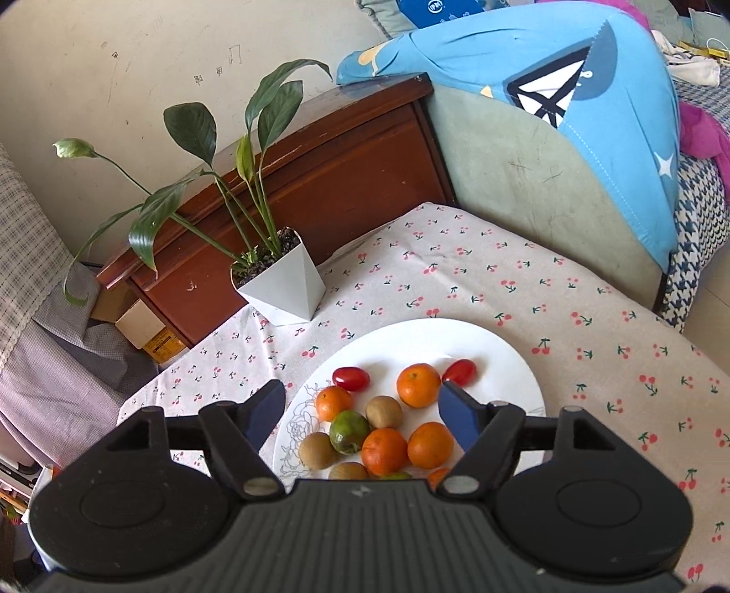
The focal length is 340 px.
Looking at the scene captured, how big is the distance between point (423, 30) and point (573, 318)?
37.9cm

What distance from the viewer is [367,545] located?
1.66 inches

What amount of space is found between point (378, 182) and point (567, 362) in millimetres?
328

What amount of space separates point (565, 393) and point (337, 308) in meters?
0.259

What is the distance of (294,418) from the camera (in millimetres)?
276

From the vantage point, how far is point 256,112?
0.859ft

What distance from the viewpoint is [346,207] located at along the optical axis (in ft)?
1.435

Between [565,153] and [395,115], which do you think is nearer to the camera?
[565,153]

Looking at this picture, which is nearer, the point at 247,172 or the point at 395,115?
the point at 247,172

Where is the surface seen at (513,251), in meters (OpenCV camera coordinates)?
(0.155, -0.056, 0.318)

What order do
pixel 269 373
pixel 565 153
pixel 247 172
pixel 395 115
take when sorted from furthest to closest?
1. pixel 395 115
2. pixel 269 373
3. pixel 247 172
4. pixel 565 153

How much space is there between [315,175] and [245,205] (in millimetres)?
93

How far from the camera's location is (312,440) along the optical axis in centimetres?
23.3

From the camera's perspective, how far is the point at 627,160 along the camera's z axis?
185 mm

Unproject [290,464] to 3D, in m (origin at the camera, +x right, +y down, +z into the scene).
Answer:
(-0.055, 0.124, 0.244)

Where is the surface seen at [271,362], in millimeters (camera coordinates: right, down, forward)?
(-96, 61, 359)

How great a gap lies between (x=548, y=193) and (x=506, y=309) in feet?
0.463

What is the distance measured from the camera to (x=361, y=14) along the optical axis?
0.583 m

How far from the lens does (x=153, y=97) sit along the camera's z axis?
1.805 feet

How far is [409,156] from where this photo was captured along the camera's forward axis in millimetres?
427

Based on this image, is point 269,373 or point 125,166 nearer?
point 269,373

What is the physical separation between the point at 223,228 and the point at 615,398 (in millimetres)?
431

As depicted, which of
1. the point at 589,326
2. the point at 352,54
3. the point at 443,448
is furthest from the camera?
the point at 352,54
